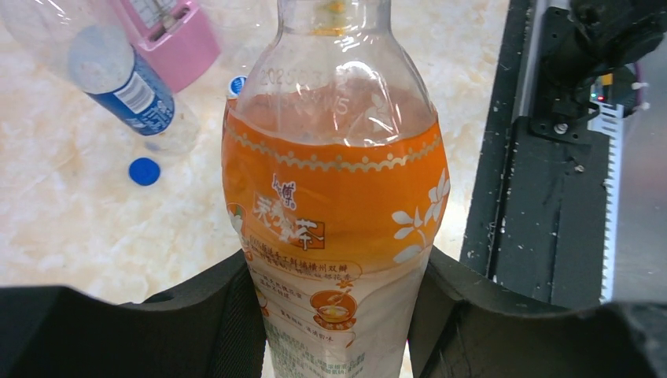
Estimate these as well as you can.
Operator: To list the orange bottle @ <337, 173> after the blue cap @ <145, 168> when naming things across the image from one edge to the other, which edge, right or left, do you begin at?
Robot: Left
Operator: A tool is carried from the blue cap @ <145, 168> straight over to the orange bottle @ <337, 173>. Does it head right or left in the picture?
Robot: Right
